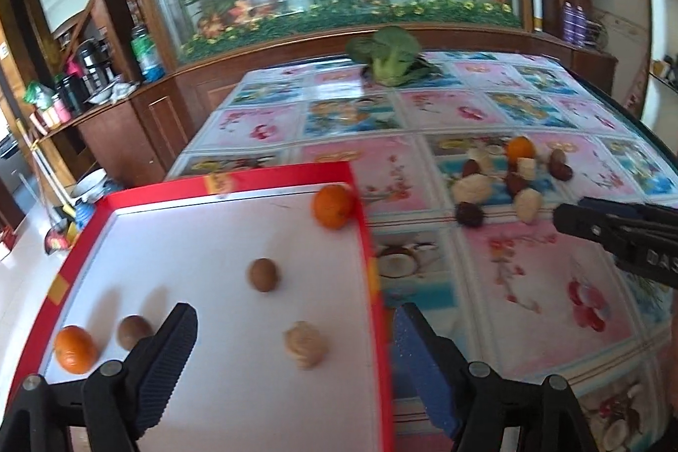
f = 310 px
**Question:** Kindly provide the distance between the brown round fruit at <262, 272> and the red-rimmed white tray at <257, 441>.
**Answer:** About 106 millimetres apart.

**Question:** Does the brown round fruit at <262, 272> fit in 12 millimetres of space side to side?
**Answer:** Nope

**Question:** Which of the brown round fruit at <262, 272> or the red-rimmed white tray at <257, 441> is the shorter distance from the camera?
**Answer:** The nearer one is the red-rimmed white tray.

